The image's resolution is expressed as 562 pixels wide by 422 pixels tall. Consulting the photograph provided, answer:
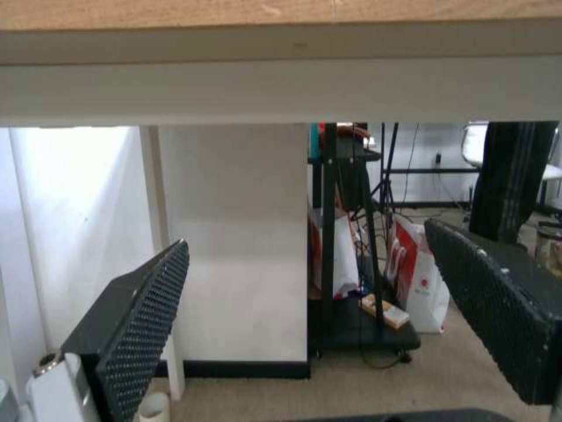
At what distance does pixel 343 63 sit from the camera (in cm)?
27.1

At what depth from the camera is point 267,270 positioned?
92.2 centimetres

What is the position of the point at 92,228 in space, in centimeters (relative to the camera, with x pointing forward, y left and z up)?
(90.3, 59.6, -2.2)

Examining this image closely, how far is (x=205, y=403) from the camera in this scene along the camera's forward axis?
910 mm

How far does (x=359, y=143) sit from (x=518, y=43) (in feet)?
2.591

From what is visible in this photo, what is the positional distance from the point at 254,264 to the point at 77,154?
1.958 ft

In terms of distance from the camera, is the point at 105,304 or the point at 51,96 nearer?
the point at 105,304

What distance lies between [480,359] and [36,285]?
1570 mm

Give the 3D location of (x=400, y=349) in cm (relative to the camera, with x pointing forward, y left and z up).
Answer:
(102.7, -43.0, -35.1)

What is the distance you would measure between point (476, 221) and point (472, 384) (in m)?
0.558

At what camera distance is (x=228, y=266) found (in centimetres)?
92.1

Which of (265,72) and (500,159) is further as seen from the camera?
(500,159)

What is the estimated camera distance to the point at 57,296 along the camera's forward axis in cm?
95.1

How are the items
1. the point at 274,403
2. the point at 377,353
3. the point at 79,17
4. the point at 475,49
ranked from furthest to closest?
the point at 377,353 > the point at 274,403 > the point at 475,49 > the point at 79,17

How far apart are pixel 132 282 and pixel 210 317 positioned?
0.919 meters

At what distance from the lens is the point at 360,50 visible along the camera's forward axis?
0.792ft

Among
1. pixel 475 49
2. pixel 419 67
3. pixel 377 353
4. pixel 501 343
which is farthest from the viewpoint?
pixel 377 353

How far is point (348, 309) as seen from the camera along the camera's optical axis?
1.189 m

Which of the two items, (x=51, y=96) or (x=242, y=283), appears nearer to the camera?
(x=51, y=96)

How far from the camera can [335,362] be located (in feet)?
3.461

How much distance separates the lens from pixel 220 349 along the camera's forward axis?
3.210 ft

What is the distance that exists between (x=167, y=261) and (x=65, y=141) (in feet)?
3.264

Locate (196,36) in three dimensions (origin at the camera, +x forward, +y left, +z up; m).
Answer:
(0.203, 0.060, 0.098)
